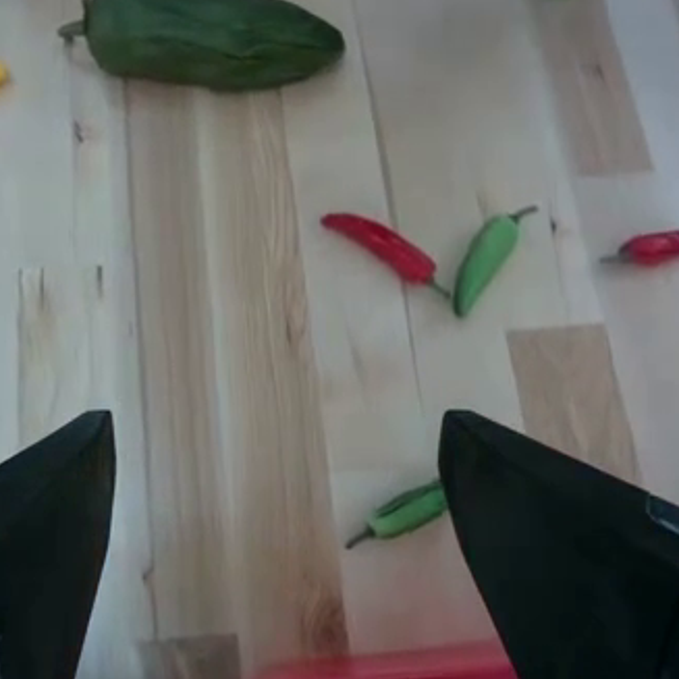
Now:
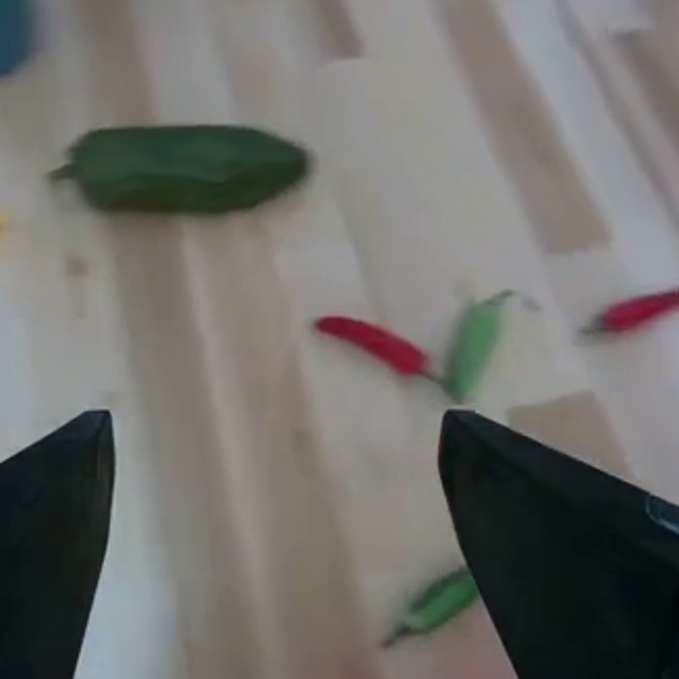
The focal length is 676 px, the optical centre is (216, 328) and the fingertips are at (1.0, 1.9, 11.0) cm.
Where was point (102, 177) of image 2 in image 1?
[117, 37]
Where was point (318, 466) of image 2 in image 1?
[308, 364]
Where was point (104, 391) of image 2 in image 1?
[96, 265]
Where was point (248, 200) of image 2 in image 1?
[271, 81]
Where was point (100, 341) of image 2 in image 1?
[98, 214]
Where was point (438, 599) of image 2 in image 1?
[407, 507]
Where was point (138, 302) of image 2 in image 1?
[141, 176]
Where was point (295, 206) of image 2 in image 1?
[320, 93]
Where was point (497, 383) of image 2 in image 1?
[503, 301]
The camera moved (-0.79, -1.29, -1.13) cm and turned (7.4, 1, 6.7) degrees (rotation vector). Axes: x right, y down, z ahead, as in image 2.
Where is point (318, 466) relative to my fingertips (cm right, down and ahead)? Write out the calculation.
Match in image 1: (308, 364)
Lens distortion: small
Corrected for the turn = (308, 364) rotated by (-7.4, -1, -6.7) degrees = (306, 442)
Shift in y = 442 - 466 = -24 px
Pixels from centre = 442 - 328 = 114 px
Depth = (focal length × move down - pixels from centre × move ahead) / shift = (676 × (-1.29) - 114 × (-1.13)) / (-24) = (-872.04 - (-128.82)) / (-24) = -743.22 / (-24) = 31.0 cm
Right of the camera = (x - centre x) × depth / focal length = (318 - 216) × 31.0 / 676 = 4.7 cm
Down from the camera = (y - centre y) × depth / focal length = (466 - 328) × 31.0 / 676 = 6.3 cm
From the fingertips = (right, down, depth) - fingertips = (4.7, 6.3, 31.0) - (1.0, 1.9, 11.0) = (3.7, 4.4, 20.0) cm
Would closing now pinch that exact spot? no
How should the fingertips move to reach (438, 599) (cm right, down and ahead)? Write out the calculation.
Match in image 1: (407, 507)
Lens distortion: small, but the shift is too small to rely on once the turn is undone
Depth ≈ 27.6 cm
Right of the camera = (x - centre x) × depth / focal length = (438 - 216) × 27.6 / 676 = 9.1 cm
Down from the camera = (y - centre y) × depth / focal length = (599 - 328) × 27.6 / 676 = 11.1 cm
From the fingertips = (right, down, depth) - fingertips = (9.1, 11.1, 27.6) - (1.0, 1.9, 11.0) = (8.1, 9.2, 16.6) cm
Would closing now pinch that exact spot? no
